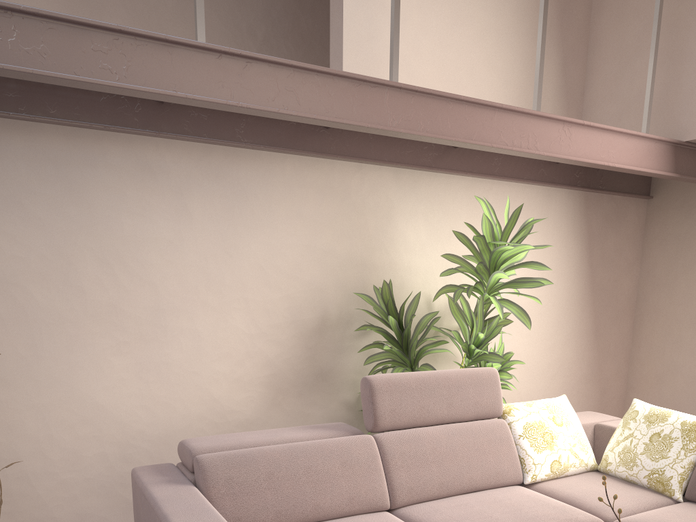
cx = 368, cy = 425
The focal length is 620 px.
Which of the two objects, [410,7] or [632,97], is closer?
[410,7]

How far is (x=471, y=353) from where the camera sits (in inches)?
132

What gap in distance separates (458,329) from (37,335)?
248 cm

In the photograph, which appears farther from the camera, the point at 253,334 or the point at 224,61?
the point at 253,334

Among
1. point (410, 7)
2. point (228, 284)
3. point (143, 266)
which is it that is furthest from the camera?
point (410, 7)

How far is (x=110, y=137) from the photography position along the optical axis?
2.88 meters

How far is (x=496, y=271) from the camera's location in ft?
10.5

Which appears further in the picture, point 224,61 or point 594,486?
point 594,486

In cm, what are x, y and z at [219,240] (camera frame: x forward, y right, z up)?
(322, -78, 96)

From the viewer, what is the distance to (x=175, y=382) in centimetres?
325

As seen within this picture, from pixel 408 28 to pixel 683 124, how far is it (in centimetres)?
176

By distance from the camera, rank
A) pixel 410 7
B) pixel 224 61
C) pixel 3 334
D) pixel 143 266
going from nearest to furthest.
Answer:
1. pixel 224 61
2. pixel 3 334
3. pixel 143 266
4. pixel 410 7

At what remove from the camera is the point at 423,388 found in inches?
115

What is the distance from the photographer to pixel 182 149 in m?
3.04

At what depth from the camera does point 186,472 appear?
2534 millimetres

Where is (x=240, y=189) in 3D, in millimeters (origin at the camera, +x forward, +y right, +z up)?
(3216, -671, 1230)

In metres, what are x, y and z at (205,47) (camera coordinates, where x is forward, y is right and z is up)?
(2.33, -0.62, 1.43)

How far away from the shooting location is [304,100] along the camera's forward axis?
8.47ft

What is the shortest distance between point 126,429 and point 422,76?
2.69 metres

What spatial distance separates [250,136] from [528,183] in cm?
192

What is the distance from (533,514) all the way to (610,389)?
2.73 m

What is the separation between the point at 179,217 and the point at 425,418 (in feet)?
5.22

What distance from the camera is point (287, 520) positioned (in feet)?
8.09
